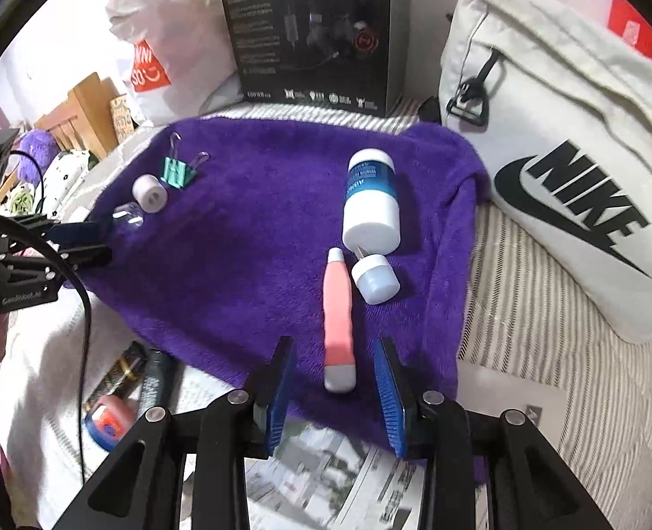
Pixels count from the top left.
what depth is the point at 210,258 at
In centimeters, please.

19.5 cm.

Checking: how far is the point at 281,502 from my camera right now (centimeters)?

11.0 cm.

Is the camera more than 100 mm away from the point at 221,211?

Yes.

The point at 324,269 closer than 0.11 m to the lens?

No.

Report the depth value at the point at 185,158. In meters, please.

0.271 m.

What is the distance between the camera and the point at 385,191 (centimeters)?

16.9 cm.

